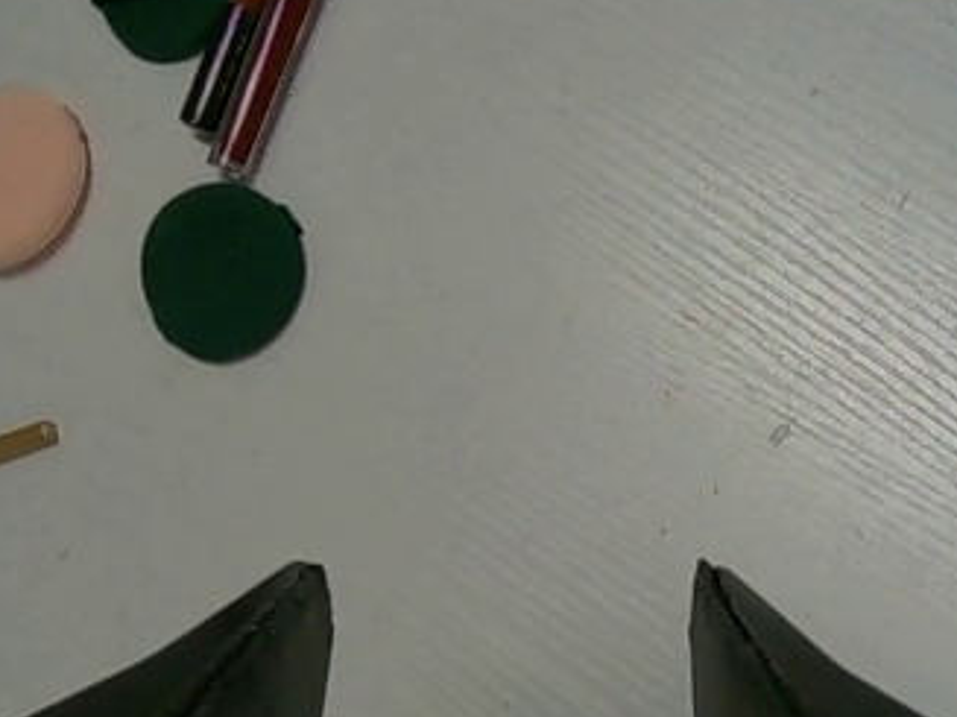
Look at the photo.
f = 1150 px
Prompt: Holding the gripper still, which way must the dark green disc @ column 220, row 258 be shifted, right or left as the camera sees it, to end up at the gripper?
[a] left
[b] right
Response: b

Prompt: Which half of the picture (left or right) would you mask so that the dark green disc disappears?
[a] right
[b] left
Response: b

